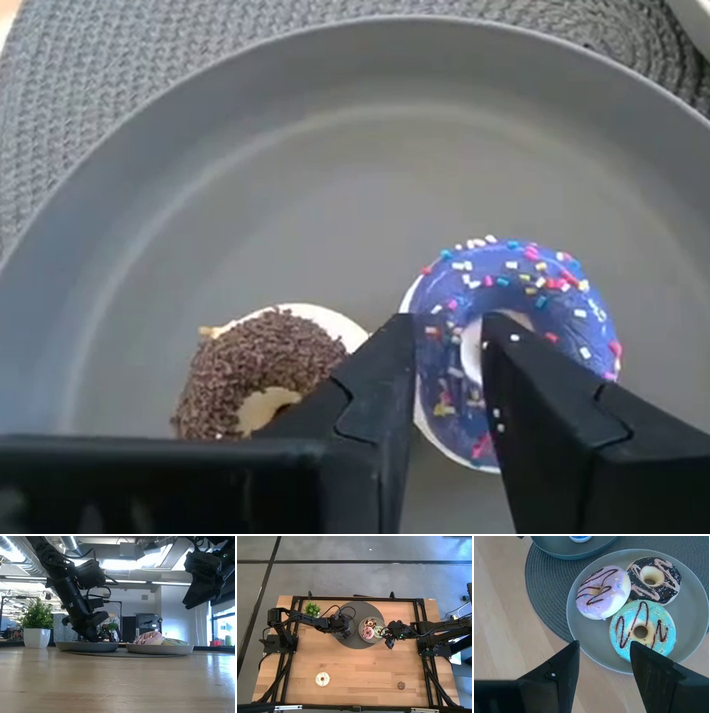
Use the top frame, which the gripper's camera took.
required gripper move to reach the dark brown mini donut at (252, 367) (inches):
1.5 left / 0.2 down / 0.2 back
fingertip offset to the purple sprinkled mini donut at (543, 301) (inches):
0.9 right / 0.3 up / 0.0 forward
